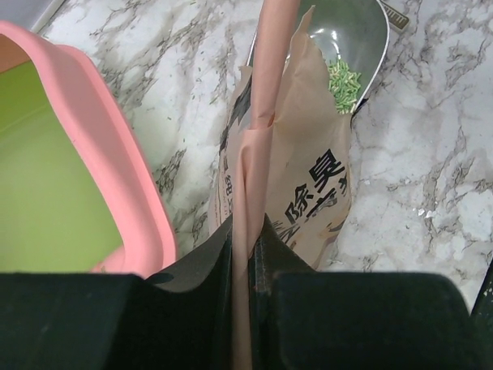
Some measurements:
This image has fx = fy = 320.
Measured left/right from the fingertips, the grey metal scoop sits 6 centimeters right.
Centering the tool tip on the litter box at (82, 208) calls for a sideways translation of 22 centimeters left.
